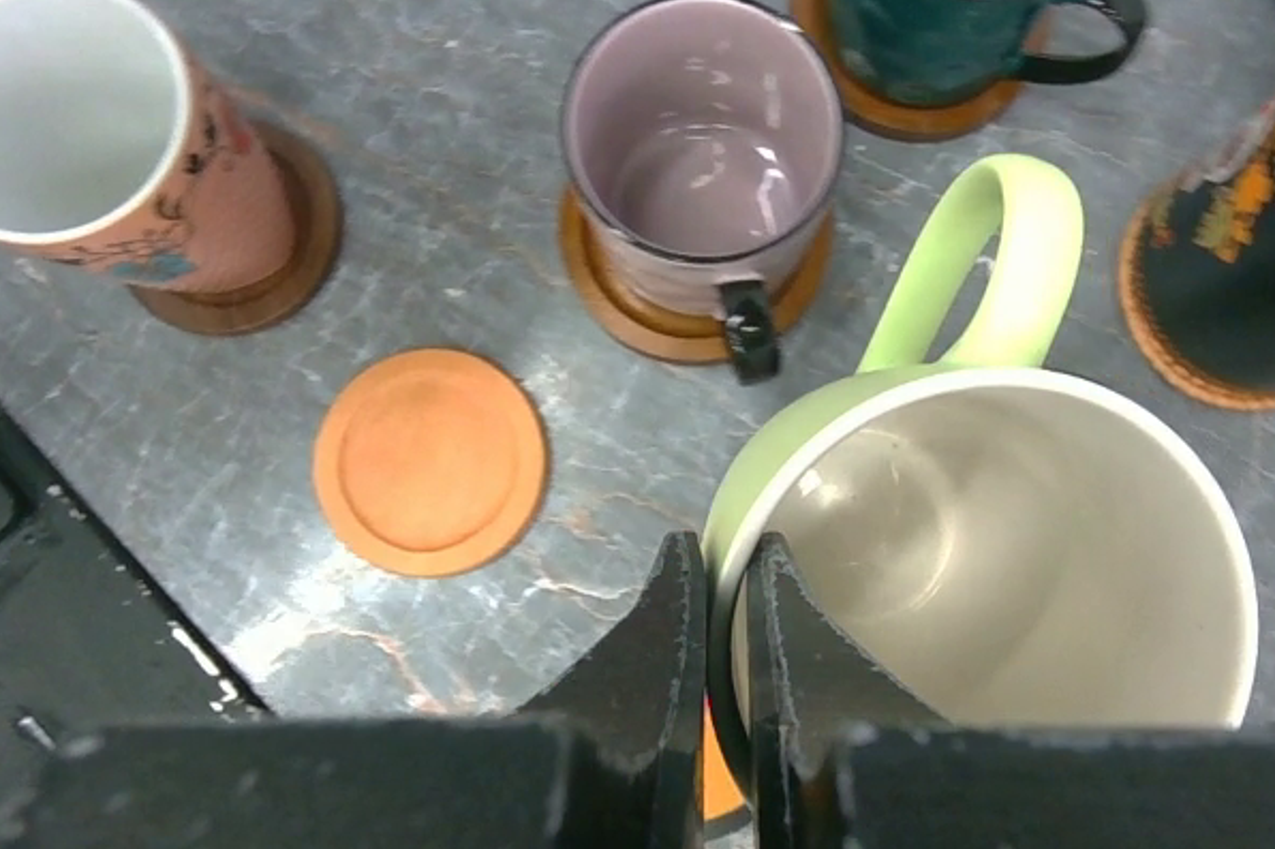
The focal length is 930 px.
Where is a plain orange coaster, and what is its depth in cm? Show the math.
Location: (428, 454)
Endpoints: (313, 462), (546, 462)
Size in pixels = 546 - 313 = 233 px
Actual size: about 9.0 cm
Distance from the camera = focal length * actual size / size in pixels = 930 * 9.0 / 233 = 35.9 cm
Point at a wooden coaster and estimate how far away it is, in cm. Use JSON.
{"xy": [234, 313], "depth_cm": 36.1}
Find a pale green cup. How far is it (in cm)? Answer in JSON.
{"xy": [1002, 516], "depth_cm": 17.5}
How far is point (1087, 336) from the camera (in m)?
0.384
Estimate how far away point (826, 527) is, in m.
0.184
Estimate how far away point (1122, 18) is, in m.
0.316
